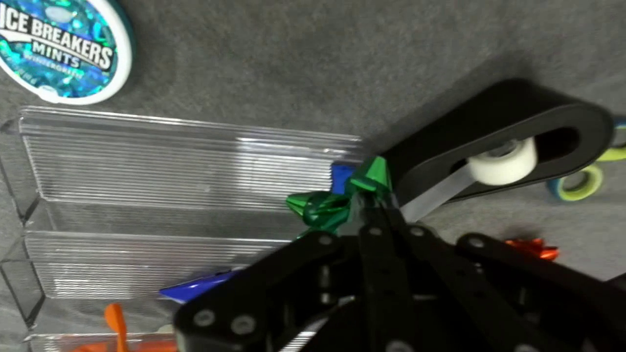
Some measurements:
Question: Depth estimate for the tape roll at x=499, y=167, please. Reply in plain English.
Answer: 24.8 centimetres, roughly.

Question: How distant is the tape roll at x=499, y=167 from the shiny green bow at x=323, y=207? Reply in plain English.
Answer: ~14.1 centimetres

Question: Could a parallel gripper set to 5 centimetres close around the tape roll at x=499, y=167? True or false?
Answer: True

Question: What distance is the shiny green bow at x=323, y=207 from the camera at? Reply in plain English.
Answer: The depth is 18.3 centimetres.

